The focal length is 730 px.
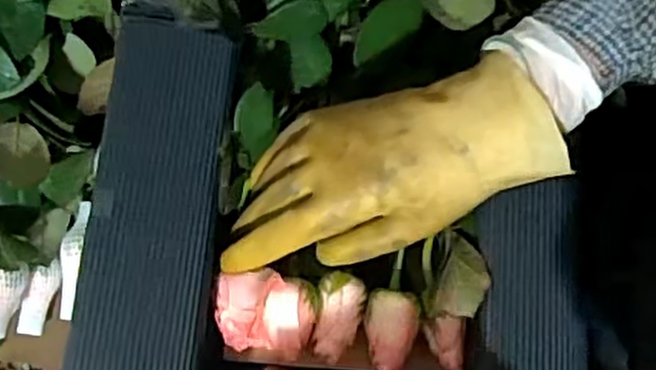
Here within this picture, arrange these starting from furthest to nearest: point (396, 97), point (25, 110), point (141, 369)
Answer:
1. point (25, 110)
2. point (396, 97)
3. point (141, 369)

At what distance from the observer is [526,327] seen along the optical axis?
39.7 centimetres

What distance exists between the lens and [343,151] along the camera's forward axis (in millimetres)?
392

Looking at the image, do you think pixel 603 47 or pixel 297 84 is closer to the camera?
pixel 603 47

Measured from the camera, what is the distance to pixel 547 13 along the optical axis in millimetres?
400

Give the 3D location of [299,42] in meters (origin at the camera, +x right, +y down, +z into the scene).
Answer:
(-0.018, -0.088, 0.464)

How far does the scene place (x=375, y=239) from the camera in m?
0.42

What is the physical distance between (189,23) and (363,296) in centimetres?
18.5

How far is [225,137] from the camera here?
0.41m

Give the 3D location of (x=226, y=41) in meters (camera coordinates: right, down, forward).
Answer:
(-0.059, -0.083, 0.428)

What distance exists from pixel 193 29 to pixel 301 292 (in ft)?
0.53

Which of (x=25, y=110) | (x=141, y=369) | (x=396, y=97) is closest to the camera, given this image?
(x=141, y=369)

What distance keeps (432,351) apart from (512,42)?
17.8 cm

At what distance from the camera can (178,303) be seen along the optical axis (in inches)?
15.32

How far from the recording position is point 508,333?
396 mm

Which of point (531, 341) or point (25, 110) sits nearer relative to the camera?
point (531, 341)

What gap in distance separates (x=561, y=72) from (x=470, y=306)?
0.13m

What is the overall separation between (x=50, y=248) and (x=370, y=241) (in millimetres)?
241

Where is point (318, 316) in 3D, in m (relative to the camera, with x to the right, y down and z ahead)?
(-0.006, 0.074, 0.409)

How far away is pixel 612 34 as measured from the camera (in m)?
0.38

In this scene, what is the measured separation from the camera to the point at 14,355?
0.52m

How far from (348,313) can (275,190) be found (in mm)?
80

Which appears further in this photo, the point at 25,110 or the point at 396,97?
the point at 25,110
